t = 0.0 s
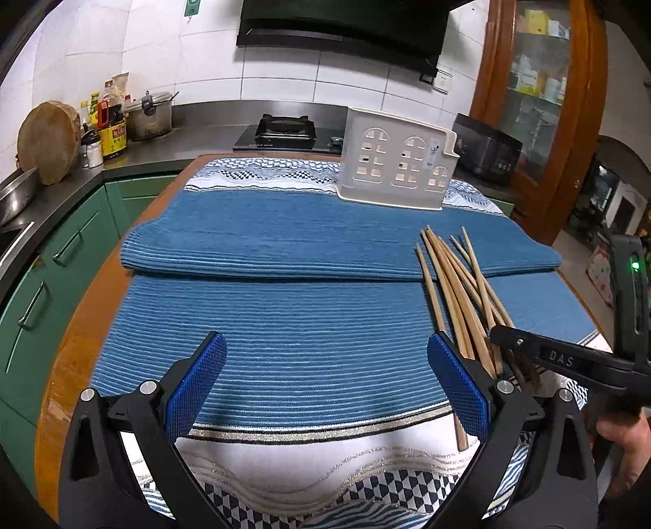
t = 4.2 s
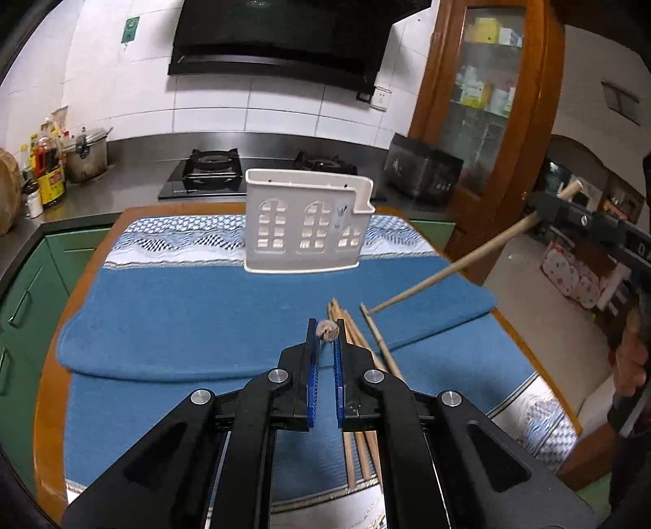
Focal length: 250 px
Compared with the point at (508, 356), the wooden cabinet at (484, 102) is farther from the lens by 47.8cm.
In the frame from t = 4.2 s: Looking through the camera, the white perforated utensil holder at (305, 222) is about 34.4cm away.
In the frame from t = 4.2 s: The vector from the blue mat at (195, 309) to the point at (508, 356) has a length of 48.5cm.
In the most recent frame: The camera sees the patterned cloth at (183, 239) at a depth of 39.8cm.
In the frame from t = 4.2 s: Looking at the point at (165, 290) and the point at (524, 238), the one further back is the point at (524, 238).
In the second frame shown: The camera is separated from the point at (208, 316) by 28.5cm.
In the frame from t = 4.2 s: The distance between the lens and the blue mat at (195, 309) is 28.8cm.
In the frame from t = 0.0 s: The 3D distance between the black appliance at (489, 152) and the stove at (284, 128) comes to 77.5cm.
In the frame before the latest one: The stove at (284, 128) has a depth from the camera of 76.4cm.
